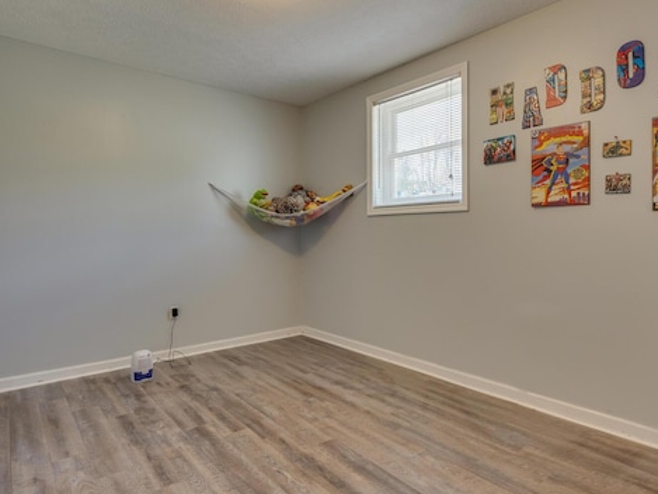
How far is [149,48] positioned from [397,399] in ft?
10.2

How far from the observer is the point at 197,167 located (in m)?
3.84

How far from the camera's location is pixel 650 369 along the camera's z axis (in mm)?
2183

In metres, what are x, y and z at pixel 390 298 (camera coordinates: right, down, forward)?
(0.53, 0.43, 3.60)

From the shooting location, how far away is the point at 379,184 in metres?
3.75

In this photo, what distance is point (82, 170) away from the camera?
3.25m

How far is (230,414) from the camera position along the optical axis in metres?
2.57

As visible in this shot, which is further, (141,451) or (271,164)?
(271,164)

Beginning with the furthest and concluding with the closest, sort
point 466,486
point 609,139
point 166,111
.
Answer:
1. point 166,111
2. point 609,139
3. point 466,486

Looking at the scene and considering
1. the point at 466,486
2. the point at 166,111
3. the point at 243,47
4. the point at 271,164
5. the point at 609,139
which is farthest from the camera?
the point at 271,164

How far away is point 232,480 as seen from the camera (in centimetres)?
190

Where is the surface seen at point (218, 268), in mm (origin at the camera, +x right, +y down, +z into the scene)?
(-1057, 203, 4004)

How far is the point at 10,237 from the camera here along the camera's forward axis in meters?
2.97

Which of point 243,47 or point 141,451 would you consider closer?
point 141,451

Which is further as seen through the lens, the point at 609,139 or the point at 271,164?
the point at 271,164

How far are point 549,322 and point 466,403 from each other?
2.40 ft

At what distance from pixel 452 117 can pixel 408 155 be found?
1.69 ft

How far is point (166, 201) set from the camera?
3.67 metres

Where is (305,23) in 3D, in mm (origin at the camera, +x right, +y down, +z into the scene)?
(-158, -1496, 2745)

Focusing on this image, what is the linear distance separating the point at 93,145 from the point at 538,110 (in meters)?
3.25

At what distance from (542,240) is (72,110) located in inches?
138

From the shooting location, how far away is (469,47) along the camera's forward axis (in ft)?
9.61

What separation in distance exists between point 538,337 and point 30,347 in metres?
3.50
